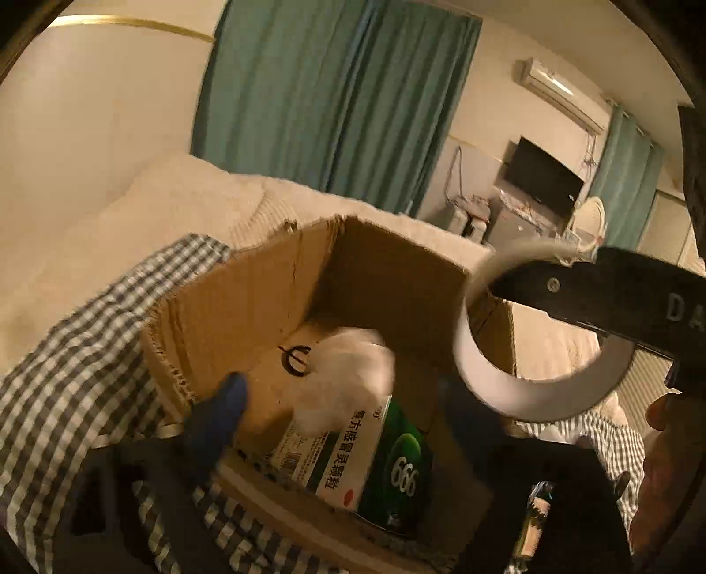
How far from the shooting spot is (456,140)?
1.748m

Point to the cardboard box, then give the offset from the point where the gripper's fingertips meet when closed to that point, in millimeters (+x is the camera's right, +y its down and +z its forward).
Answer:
[247, 300], offset (-79, -36, 88)

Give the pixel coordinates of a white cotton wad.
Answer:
[349, 375]

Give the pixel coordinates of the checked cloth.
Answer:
[66,398]

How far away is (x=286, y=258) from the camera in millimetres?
247

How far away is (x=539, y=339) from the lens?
420mm

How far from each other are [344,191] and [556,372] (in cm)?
222.6

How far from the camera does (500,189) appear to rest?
1.797 metres

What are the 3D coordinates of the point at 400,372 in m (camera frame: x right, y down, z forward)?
(0.073, 0.087, 0.325)

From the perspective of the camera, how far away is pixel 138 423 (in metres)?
0.170

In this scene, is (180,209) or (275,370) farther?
(180,209)

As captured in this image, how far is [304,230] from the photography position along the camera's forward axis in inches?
10.01

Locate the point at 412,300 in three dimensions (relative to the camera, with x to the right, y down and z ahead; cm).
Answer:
(8.3, -0.2, 31.3)

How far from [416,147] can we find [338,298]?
2090 mm

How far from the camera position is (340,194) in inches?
90.00

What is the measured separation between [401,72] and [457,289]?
2291 millimetres

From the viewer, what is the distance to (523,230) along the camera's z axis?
1614 millimetres

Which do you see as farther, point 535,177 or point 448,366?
point 535,177

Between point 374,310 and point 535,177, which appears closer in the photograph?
point 374,310

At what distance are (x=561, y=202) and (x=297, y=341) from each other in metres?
2.467
